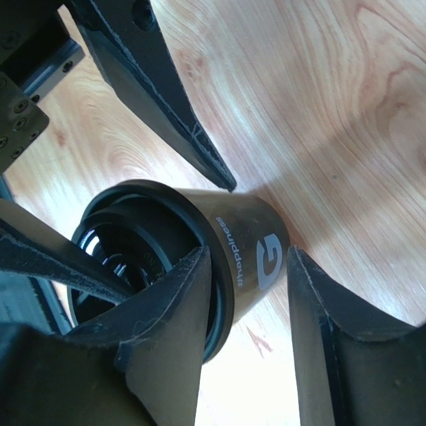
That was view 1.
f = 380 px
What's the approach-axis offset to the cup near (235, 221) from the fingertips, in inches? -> 1.2
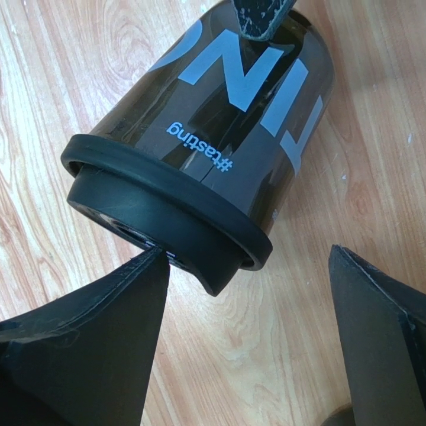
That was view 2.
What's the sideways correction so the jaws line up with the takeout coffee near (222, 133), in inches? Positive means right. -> -0.3
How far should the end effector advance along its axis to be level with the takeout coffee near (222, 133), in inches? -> 0.7
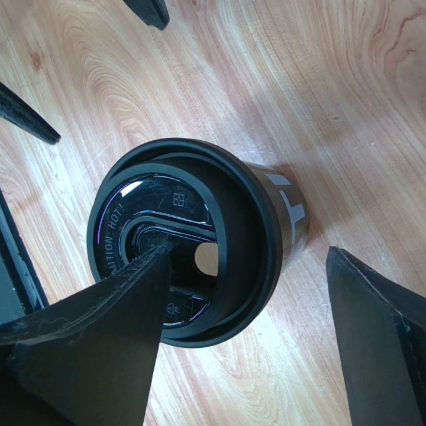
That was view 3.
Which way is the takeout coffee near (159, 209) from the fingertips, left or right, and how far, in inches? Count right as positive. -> -1.3
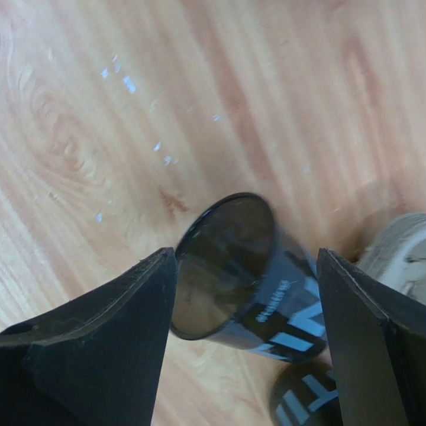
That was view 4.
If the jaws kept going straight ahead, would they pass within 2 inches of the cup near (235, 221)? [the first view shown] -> Yes.
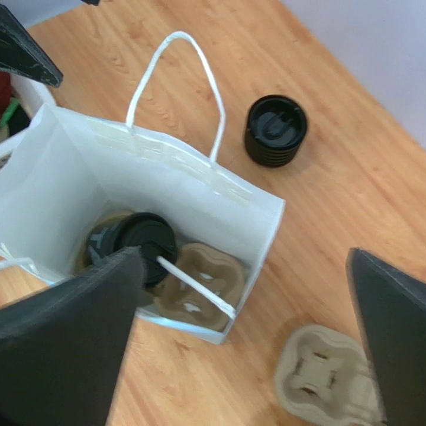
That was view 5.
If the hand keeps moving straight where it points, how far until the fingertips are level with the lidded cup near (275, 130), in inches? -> 14.5
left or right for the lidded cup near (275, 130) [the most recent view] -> right
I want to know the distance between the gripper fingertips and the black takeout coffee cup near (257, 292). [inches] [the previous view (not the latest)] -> 1.4
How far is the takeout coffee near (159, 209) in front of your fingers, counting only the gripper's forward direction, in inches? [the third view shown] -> 0.5
